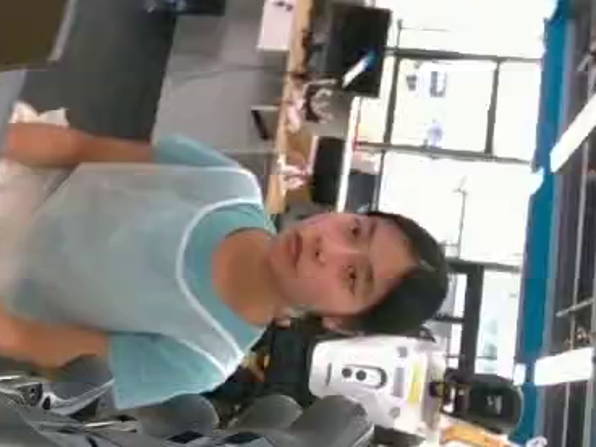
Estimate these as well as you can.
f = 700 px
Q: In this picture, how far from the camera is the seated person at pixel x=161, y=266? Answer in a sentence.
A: Seen from the camera, the seated person at pixel x=161, y=266 lies at a depth of 989 millimetres.
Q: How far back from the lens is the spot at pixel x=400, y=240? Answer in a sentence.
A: The camera is separated from the spot at pixel x=400, y=240 by 878 millimetres.
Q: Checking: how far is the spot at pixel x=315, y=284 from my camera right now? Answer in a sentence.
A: The range from the camera to the spot at pixel x=315, y=284 is 910 millimetres.
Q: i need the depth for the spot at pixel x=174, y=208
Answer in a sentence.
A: The z-distance from the camera to the spot at pixel x=174, y=208 is 996 millimetres.
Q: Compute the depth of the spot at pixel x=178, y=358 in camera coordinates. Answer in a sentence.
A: From the viewpoint of this photo, the spot at pixel x=178, y=358 is 1003 millimetres away.
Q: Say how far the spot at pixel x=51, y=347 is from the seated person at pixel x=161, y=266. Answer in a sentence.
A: Measured in 3D, the distance from the spot at pixel x=51, y=347 to the seated person at pixel x=161, y=266 is 200 millimetres.
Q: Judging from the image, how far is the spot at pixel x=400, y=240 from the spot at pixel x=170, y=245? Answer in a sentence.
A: Going straight from the spot at pixel x=400, y=240 to the spot at pixel x=170, y=245 covers 323 millimetres.
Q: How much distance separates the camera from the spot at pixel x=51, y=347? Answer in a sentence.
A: By my estimate, the spot at pixel x=51, y=347 is 977 millimetres from the camera.
